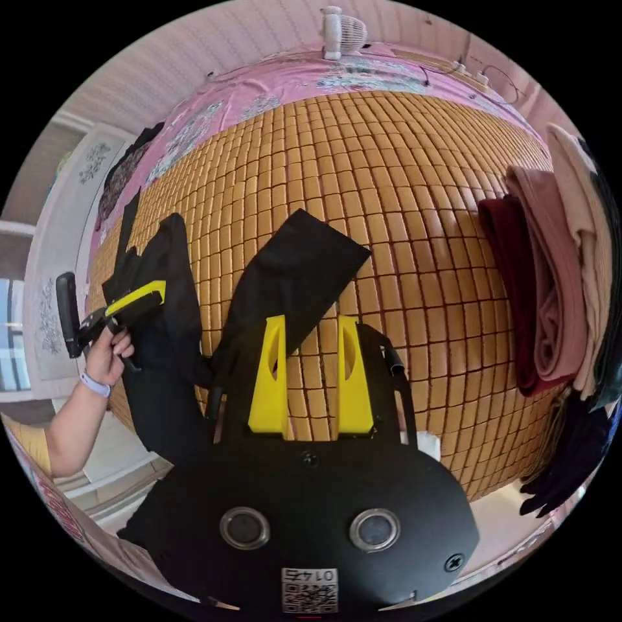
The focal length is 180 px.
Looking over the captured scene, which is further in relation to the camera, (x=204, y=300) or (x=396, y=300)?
(x=204, y=300)

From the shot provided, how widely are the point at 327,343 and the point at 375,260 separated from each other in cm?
12.1

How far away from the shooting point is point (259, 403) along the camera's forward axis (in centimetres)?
6.6

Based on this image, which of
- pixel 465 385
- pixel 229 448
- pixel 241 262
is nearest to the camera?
pixel 229 448

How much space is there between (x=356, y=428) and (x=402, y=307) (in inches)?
7.17

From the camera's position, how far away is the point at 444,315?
187 mm

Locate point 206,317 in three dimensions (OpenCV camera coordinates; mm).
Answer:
(-179, 2, 283)

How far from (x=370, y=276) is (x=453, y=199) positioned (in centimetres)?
18.4

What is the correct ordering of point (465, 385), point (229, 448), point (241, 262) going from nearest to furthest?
point (229, 448) < point (465, 385) < point (241, 262)

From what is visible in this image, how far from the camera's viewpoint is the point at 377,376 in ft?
0.247

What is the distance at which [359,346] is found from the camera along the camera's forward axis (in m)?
0.090

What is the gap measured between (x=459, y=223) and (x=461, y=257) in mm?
52

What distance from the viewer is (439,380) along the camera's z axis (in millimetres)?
186

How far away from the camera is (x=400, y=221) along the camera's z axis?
202 millimetres

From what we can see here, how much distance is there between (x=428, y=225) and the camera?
19.2 cm

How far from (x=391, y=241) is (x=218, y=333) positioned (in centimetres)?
29.2

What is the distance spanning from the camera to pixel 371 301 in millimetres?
213

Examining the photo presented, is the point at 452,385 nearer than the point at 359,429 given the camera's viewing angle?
No

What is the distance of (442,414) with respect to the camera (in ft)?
0.600

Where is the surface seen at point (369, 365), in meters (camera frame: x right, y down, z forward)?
(0.028, 0.023, 0.080)

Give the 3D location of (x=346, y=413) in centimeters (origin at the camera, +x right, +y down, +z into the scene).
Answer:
(1.4, 3.7, 6.1)

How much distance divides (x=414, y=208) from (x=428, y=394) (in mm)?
246

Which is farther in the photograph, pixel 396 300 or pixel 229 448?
pixel 396 300
